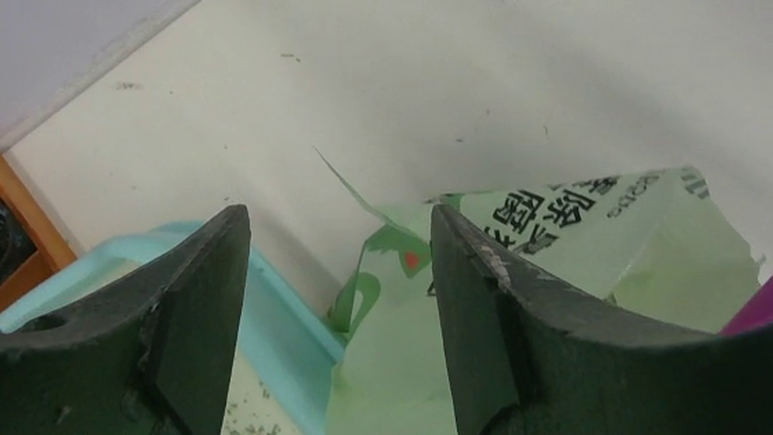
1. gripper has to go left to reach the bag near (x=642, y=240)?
no
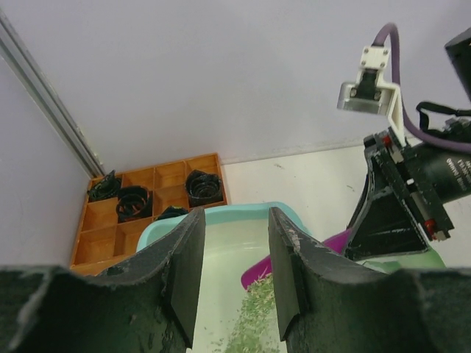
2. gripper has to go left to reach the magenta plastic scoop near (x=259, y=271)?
no
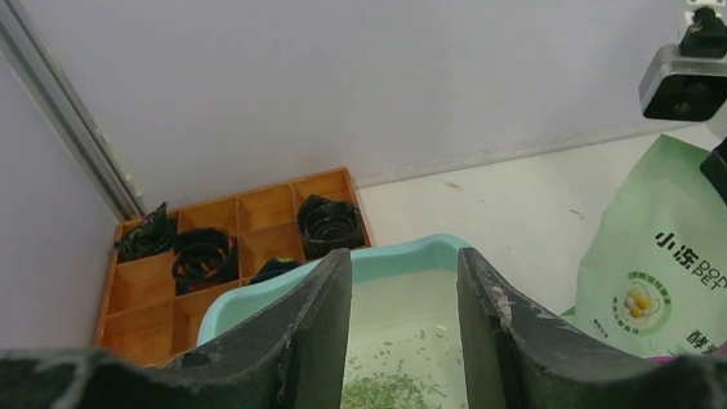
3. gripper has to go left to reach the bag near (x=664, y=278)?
no
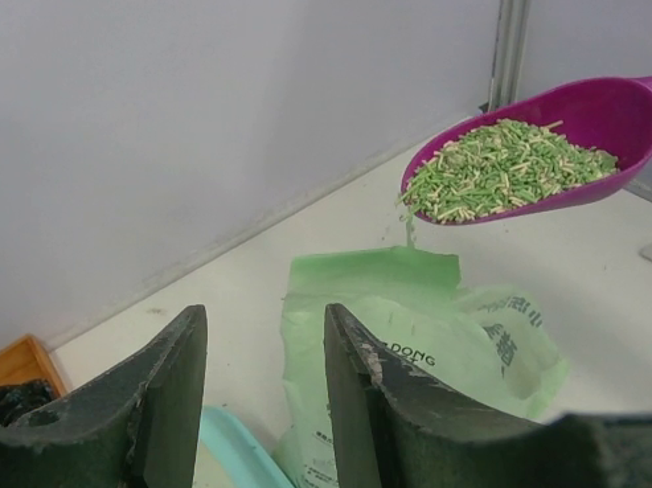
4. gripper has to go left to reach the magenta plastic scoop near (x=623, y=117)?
no
